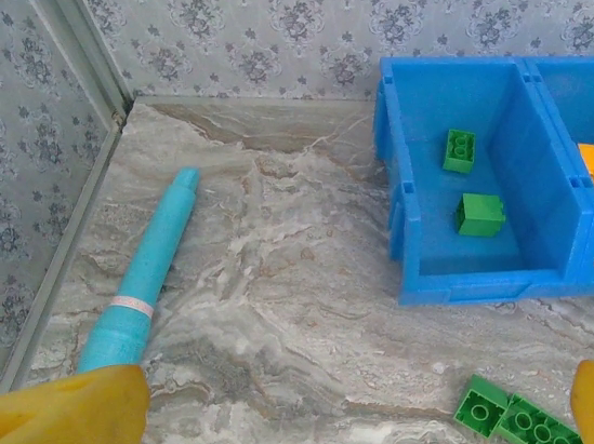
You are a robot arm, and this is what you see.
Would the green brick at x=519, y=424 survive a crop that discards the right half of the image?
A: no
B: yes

A

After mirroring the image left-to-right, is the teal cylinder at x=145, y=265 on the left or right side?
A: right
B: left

A

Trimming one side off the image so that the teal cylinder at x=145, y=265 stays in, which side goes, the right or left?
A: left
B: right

B

